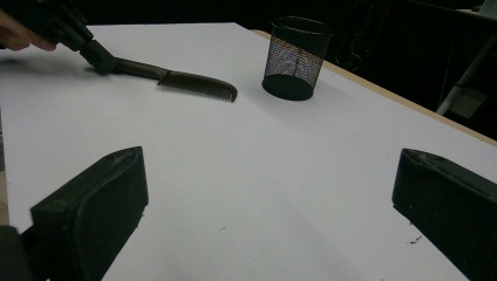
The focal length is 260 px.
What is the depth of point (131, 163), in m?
0.073
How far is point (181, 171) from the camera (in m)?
0.230
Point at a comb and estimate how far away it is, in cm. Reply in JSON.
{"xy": [196, 86], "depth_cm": 35.8}
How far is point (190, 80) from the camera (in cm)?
36.7
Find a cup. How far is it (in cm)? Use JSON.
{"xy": [295, 59], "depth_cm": 34.1}
